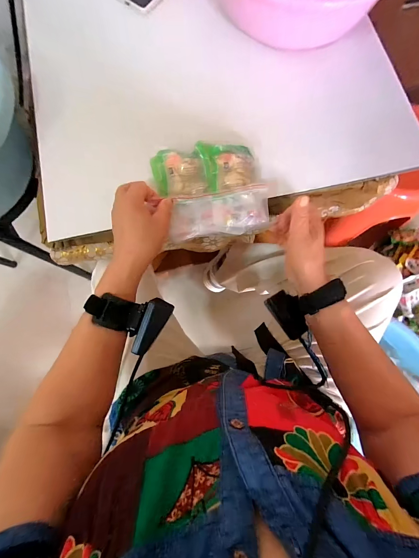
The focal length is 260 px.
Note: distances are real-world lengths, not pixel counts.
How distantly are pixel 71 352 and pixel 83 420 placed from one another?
7.0 cm

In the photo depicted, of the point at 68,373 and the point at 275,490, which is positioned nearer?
the point at 275,490

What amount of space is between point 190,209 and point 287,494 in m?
0.33

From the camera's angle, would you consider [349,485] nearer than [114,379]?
Yes

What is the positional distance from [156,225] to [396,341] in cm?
72.6

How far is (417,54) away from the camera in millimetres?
1069

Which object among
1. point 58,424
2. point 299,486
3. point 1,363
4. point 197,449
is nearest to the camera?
point 299,486

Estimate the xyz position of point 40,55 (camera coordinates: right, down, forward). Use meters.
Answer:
(-0.280, -0.370, 0.427)

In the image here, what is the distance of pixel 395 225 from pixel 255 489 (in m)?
0.86

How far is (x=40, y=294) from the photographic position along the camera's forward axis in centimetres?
89.6

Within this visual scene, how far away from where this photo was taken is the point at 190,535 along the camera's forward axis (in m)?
0.17

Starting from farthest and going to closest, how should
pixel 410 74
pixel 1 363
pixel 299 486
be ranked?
pixel 410 74
pixel 1 363
pixel 299 486

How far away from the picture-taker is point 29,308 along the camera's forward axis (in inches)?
35.23

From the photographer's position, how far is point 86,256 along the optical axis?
15.85 inches

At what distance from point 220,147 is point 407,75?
1315 mm

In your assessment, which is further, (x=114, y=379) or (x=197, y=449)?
(x=114, y=379)

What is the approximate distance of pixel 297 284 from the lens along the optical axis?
0.34 metres

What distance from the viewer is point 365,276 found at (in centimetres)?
40.9

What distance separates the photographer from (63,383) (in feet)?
0.85

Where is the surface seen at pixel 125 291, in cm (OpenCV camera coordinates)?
(-9.7, 1.4, 29.7)

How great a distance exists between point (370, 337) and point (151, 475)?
11.08 inches

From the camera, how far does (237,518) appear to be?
0.17 metres

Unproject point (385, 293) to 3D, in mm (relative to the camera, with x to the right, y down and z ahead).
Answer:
(282, 23, 412)
